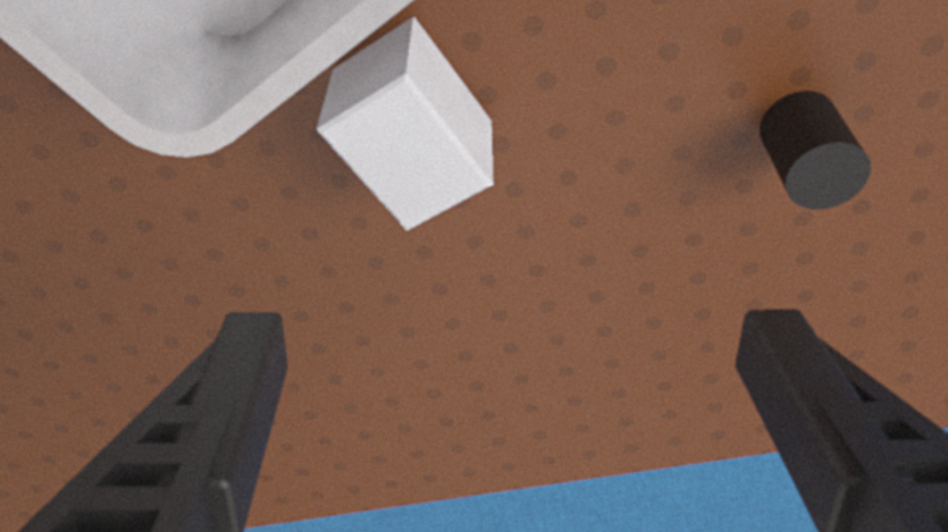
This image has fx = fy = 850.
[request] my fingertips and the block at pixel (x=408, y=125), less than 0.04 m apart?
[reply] No.
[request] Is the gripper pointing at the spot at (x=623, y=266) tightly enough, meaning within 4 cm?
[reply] No.
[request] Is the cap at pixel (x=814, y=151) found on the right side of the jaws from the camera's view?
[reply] Yes.
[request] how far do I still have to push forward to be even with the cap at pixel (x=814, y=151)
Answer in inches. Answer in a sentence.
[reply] Looking down the gripper's axis, the fingertips are behind the cap at pixel (x=814, y=151) by 2.9 in.
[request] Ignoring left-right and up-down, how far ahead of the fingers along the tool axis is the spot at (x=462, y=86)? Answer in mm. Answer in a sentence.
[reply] The forward distance from the fingertips along the gripper's axis to the spot at (x=462, y=86) is 96 mm.
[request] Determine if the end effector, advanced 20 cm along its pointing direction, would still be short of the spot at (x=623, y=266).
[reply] No.
